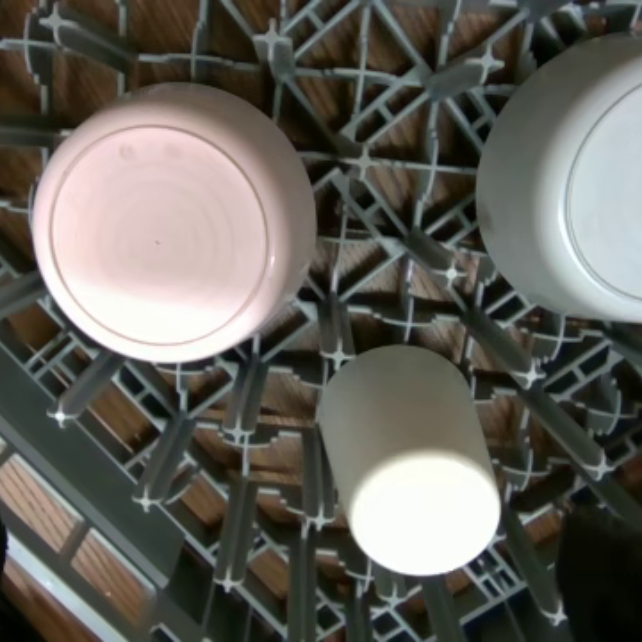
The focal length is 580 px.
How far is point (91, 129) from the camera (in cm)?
20.1
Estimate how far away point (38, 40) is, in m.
0.255
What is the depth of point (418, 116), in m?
0.271
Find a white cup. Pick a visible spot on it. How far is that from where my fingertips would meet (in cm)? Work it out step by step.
Where the fingertips would meet: at (278, 527), depth ≈ 9.5 cm
White cup: at (402, 436), depth ≈ 21.6 cm
Forward = object depth - fingertip depth = 21.6 - 9.5 = 12.1 cm
Right of the fingertips ≈ 4.5 cm
Down from the fingertips ≈ 0.9 cm
Total distance = √(forward² + right² + down²) = √(12.1² + 4.5² + 0.9²) = 12.9 cm
